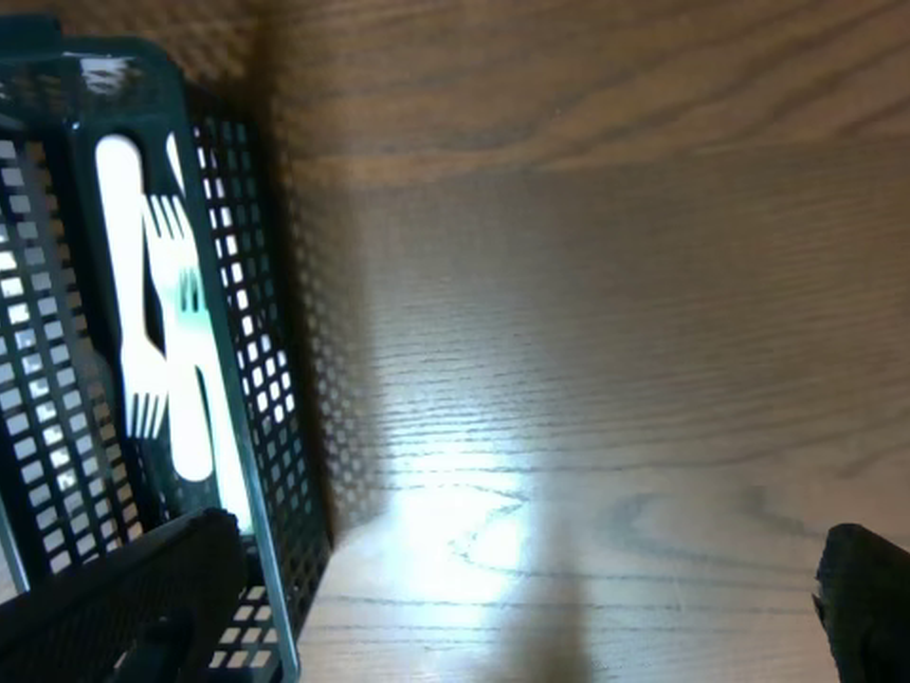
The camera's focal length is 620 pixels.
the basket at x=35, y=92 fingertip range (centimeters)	29.5
